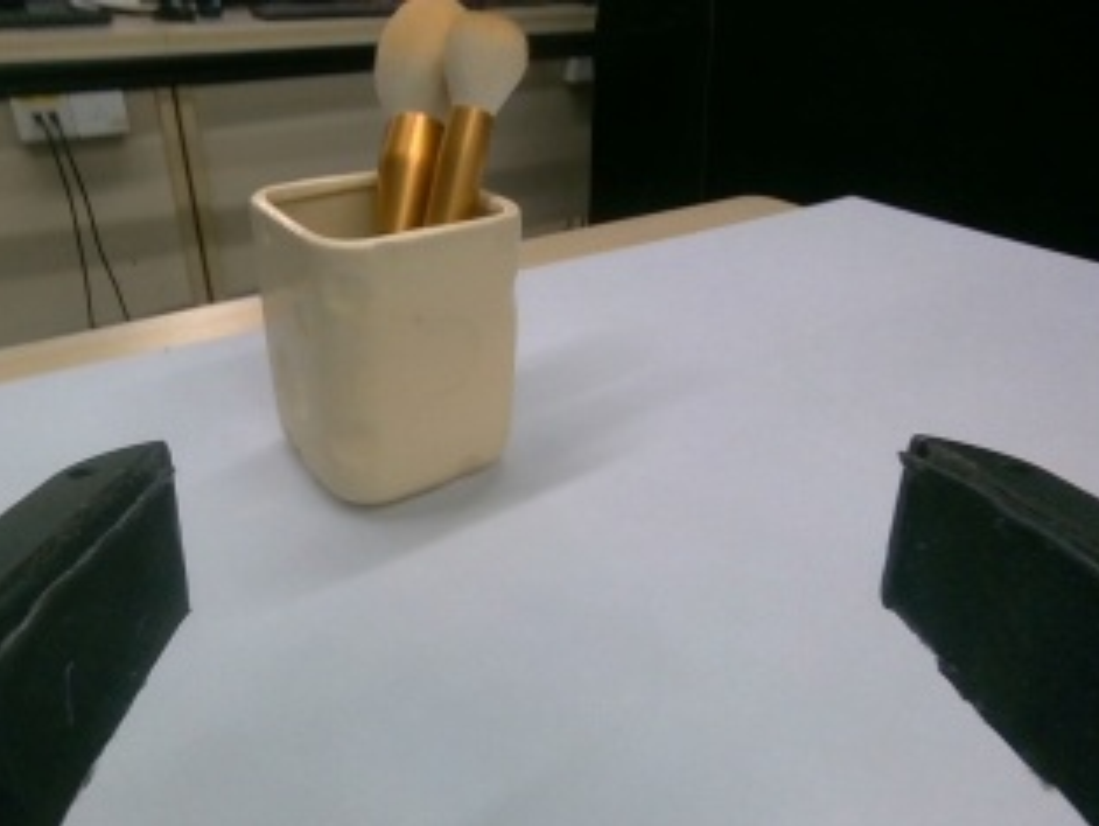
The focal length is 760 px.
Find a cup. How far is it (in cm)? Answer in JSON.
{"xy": [390, 306], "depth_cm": 25.0}
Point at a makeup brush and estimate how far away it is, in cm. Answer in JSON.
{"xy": [488, 40], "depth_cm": 26.2}
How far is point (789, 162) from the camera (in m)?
1.349
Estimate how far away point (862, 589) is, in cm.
26.2
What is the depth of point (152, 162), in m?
1.361
